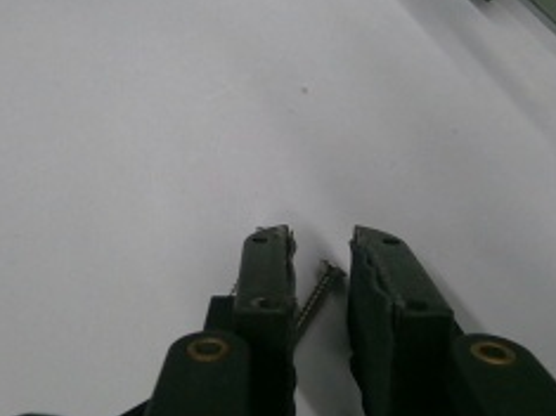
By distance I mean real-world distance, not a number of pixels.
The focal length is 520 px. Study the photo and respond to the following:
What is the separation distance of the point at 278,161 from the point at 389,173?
0.086 ft

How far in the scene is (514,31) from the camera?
131 millimetres

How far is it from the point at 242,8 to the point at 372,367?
10.3 centimetres

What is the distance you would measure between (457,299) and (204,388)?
0.224 ft

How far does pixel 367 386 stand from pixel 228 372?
0.029m

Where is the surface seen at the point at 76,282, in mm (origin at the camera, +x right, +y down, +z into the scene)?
(-47, 17, 118)

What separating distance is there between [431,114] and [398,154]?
0.044 ft

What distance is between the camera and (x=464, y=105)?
0.125m

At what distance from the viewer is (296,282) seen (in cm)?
11.3

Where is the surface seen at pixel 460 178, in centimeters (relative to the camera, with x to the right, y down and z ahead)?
(4.2, -0.7, 11.8)

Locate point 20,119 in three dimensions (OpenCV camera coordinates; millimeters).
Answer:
(-68, -23, 134)

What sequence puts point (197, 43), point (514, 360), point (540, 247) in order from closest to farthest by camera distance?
point (514, 360)
point (540, 247)
point (197, 43)

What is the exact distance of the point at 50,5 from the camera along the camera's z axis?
0.146 m

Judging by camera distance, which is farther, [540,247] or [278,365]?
[540,247]

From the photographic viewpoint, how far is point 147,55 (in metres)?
0.138

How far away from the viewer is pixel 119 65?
0.451 ft

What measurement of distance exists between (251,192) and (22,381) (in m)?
0.067

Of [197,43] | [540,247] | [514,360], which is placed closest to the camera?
[514,360]

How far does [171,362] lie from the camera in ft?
0.209

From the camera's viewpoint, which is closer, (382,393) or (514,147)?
(382,393)

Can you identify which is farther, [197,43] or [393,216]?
[197,43]

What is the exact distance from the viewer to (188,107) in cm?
13.1

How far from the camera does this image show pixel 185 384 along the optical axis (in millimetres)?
60
